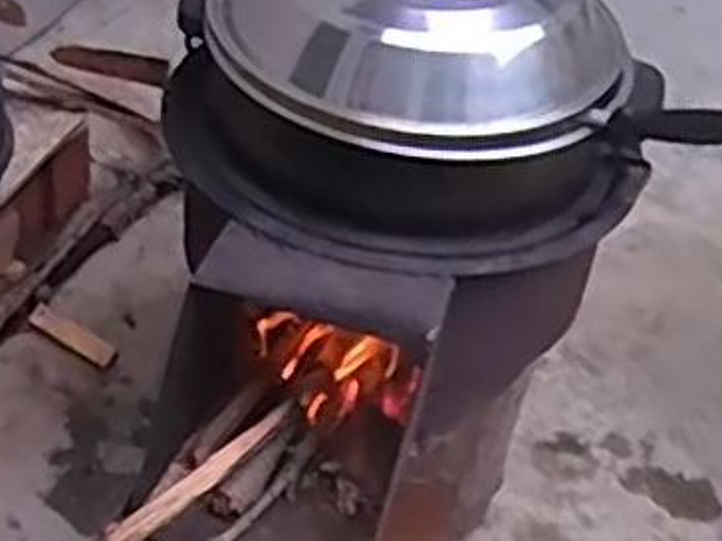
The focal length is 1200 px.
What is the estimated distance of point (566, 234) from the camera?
0.924 metres

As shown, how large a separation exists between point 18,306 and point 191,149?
0.424 meters

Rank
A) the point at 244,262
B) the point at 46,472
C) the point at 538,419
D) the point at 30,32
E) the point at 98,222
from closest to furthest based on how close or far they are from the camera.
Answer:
1. the point at 244,262
2. the point at 46,472
3. the point at 538,419
4. the point at 98,222
5. the point at 30,32

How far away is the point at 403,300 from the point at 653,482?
19.18 inches

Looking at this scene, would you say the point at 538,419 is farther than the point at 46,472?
Yes

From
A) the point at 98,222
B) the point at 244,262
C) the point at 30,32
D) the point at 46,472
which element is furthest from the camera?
the point at 30,32

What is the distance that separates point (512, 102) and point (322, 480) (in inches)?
12.46

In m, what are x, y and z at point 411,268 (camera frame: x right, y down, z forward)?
(0.034, -0.001, 0.855)

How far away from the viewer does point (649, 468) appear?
1.216 meters

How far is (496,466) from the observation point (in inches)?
46.74

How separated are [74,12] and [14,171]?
0.618m

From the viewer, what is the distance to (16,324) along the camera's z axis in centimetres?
125.1

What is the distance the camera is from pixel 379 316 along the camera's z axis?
828 mm

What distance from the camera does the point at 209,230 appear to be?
87.6 centimetres

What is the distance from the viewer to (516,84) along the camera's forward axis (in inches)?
36.02

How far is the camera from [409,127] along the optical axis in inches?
35.34

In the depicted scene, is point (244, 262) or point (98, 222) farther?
point (98, 222)

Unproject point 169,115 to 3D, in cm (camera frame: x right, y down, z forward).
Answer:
(-16.0, -12.9, 99.3)

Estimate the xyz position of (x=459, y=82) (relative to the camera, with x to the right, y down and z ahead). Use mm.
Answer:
(71, -140, 911)

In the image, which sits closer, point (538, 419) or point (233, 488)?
point (233, 488)

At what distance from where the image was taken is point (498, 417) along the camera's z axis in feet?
3.371

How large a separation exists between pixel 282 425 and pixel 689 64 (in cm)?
119.6

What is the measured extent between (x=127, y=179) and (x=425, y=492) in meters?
0.637
